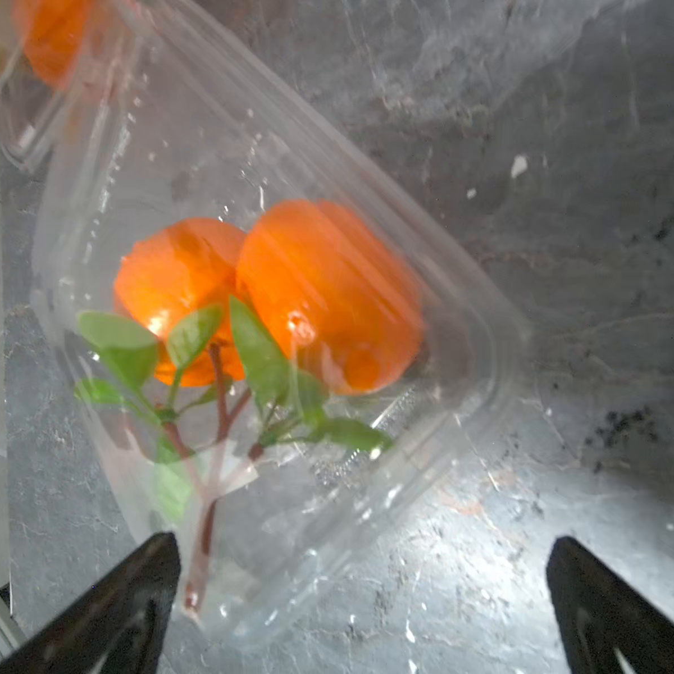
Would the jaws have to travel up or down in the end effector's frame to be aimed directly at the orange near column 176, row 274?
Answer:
up
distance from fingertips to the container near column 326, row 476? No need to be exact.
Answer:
about 78 mm
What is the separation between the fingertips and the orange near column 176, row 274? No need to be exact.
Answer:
about 105 mm
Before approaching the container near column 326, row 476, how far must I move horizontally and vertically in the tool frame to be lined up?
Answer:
left: 20 mm; down: 40 mm
